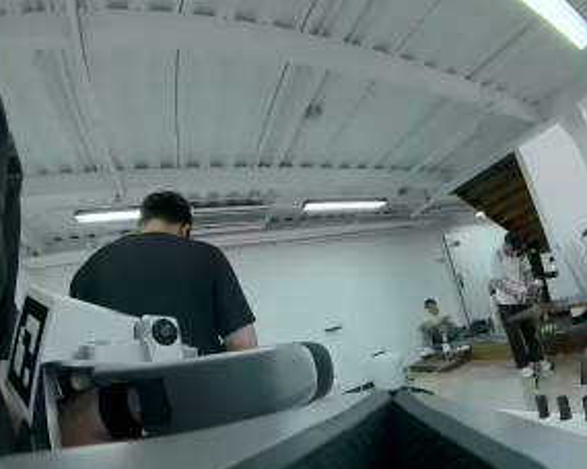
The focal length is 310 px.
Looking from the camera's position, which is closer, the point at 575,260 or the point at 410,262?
the point at 575,260

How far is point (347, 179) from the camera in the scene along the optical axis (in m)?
3.719

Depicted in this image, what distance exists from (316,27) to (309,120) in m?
1.003

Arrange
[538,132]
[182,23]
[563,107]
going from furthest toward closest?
[538,132] > [563,107] > [182,23]

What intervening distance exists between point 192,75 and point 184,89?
15.7cm

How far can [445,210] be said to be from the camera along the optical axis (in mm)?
4993

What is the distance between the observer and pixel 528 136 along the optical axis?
9.322 ft

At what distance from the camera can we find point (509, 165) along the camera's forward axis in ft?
11.617

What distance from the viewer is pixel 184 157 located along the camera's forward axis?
3042mm

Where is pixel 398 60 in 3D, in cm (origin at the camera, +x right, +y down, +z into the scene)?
(71.6, -133.2, 207.5)

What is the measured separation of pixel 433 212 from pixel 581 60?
3441mm

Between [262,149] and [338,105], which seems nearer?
[338,105]

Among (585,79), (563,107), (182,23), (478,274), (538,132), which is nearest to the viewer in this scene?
(182,23)

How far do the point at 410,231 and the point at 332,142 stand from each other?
2.701m

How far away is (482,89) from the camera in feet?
7.736

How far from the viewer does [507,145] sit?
3.107 meters

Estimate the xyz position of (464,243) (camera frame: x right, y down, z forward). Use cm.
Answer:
(295.7, 16.2, 486.0)

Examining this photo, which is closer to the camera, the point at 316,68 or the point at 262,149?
the point at 316,68

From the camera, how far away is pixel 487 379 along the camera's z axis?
2949 mm

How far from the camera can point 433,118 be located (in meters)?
2.885

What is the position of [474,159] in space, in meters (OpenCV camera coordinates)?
(2.460, -1.094, 3.743)

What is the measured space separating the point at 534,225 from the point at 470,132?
2.361m

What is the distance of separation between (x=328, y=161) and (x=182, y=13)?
2258 mm
